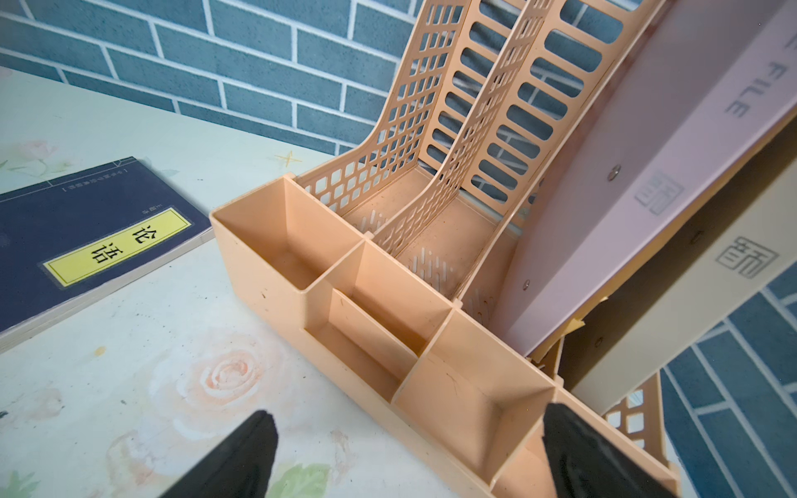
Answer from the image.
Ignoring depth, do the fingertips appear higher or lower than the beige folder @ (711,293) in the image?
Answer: In the image, the fingertips appear lower than the beige folder @ (711,293).
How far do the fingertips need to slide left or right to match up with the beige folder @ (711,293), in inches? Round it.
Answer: The left-right offset of the beige folder @ (711,293) with respect to the end effector is 5 inches to the right.
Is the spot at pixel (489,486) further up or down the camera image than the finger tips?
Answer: In the camera image, the spot at pixel (489,486) appears further down.
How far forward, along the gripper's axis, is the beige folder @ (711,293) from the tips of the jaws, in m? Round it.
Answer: In the gripper's forward direction, the gap from the tips to the beige folder @ (711,293) measures 0.04 metres.
